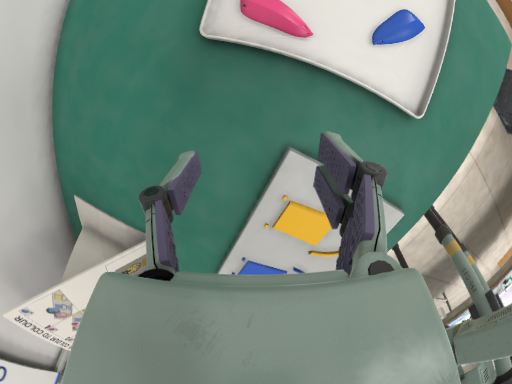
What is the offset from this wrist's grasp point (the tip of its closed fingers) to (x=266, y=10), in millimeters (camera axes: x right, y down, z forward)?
(7, -142, -7)

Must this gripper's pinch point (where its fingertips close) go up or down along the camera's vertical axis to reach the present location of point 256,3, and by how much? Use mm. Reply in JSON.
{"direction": "up", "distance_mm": 149}

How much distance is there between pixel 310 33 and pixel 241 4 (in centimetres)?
6.8

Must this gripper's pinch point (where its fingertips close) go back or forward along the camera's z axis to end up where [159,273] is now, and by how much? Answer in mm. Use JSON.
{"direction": "back", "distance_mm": 75}

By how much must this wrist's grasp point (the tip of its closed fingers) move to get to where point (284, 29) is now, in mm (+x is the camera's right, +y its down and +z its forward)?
(23, -128, 5)

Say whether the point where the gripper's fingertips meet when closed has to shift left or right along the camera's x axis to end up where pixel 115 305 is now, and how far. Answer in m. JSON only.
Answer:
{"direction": "left", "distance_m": 0.032}

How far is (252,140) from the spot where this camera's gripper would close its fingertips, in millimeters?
83

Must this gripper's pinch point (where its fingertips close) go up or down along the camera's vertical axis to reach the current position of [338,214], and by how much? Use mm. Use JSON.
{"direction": "down", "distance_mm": 28}

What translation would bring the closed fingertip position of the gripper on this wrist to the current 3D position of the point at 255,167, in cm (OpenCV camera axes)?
(-0.2, -1.2, 9.0)

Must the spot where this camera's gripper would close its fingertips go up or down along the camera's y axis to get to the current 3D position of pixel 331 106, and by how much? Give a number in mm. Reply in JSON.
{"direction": "up", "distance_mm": 69}

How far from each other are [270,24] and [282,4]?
0.080 ft

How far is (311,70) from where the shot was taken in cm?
15.9

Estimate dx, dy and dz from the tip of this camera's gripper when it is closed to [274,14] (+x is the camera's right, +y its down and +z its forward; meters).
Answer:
(0.014, -0.138, -0.005)

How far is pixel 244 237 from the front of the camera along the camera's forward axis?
26.4 cm

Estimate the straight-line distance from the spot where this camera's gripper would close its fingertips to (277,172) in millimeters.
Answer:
81

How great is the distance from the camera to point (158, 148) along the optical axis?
0.709 feet

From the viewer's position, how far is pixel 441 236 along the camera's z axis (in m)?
0.411

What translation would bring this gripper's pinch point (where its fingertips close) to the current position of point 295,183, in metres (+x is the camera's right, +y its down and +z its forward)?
(0.041, 0.006, 0.083)

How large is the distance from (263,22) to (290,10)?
0.090 feet

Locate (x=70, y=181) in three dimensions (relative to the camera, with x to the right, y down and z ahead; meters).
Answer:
(-0.348, -0.020, 0.261)
